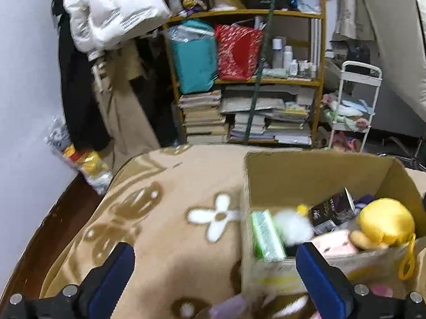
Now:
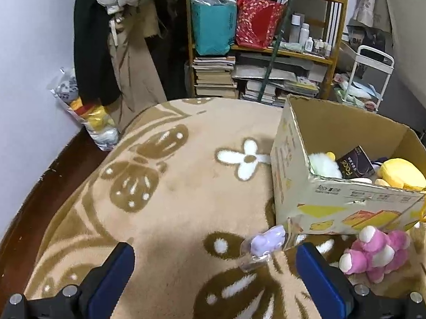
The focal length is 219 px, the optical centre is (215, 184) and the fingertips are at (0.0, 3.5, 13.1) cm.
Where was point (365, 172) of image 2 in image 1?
[344, 217]
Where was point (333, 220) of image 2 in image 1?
[298, 284]
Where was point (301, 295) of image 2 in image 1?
out of view
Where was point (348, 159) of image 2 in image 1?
[329, 202]
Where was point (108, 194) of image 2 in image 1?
[91, 256]
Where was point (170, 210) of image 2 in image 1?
[142, 275]
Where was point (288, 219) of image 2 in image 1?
[250, 287]
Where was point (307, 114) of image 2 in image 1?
[268, 172]
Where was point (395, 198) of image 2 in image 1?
[367, 260]
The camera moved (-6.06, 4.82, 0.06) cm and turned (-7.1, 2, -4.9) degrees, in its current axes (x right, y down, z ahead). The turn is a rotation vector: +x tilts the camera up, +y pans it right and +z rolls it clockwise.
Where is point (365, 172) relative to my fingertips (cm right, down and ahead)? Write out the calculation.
Same point in image 1: (344, 217)
Lens distortion: too large to triangulate
Depth by eye: about 25.5 cm
Right of the camera: about 21.1 cm
Down from the camera: about -1.7 cm
From the fingertips = (right, down, depth) - fingertips = (21.1, -1.7, 25.5) - (0.0, 3.5, 13.1) = (21.1, -5.2, 12.4) cm
Between the fingers? no
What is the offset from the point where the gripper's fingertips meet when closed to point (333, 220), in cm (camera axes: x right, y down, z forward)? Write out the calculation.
Same point in image 1: (298, 284)
Lens distortion: too large to triangulate
Depth by eye: about 21.9 cm
Right of the camera: about 13.3 cm
Down from the camera: about 4.0 cm
From the fingertips = (right, down, depth) - fingertips = (13.3, 4.0, 21.9) - (0.0, 3.5, 13.1) = (13.3, 0.5, 8.8) cm
Between the fingers? no
